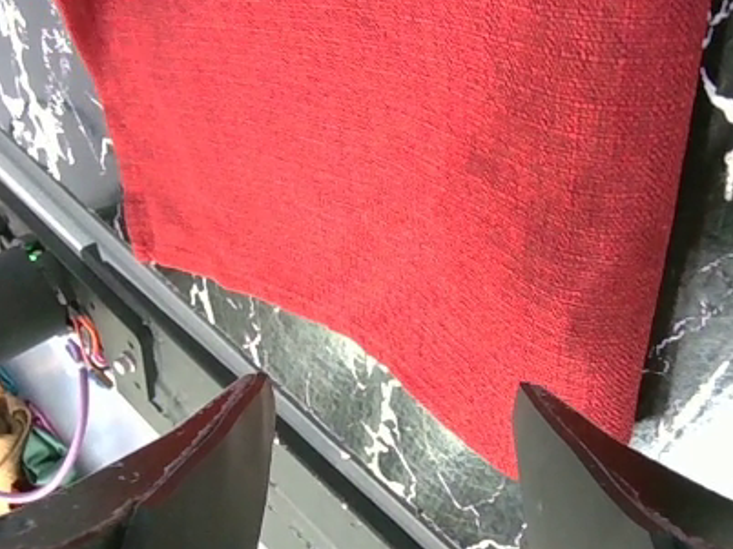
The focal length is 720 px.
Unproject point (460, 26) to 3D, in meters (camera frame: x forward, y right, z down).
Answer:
(0.160, 0.021, -0.055)

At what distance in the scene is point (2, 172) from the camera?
0.47 meters

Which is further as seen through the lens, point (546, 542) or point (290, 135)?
point (290, 135)

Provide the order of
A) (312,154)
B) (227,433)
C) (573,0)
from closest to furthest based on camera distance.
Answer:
(227,433)
(573,0)
(312,154)

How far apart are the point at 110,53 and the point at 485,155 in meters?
0.18

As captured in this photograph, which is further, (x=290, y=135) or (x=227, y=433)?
(x=290, y=135)

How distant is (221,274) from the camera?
300 millimetres

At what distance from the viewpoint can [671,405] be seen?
0.18 m

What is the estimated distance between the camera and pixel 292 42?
0.21 m

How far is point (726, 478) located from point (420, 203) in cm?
10.8

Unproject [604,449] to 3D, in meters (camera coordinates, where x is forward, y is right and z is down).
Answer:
(0.100, 0.034, 0.025)

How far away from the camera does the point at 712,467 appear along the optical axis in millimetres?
180

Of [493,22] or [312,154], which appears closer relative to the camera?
[493,22]

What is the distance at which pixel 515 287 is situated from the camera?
17.6cm

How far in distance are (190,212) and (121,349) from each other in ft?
0.60

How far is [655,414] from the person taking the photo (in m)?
0.18

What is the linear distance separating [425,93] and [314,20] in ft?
0.14

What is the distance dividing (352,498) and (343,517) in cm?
1.6

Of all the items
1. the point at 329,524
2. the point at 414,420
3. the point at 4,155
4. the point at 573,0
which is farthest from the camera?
the point at 4,155

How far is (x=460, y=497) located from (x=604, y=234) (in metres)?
0.15

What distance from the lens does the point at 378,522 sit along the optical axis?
0.33 m

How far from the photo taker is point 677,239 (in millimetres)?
159

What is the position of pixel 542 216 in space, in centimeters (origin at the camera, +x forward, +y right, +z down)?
(16.2, 4.0, -1.3)
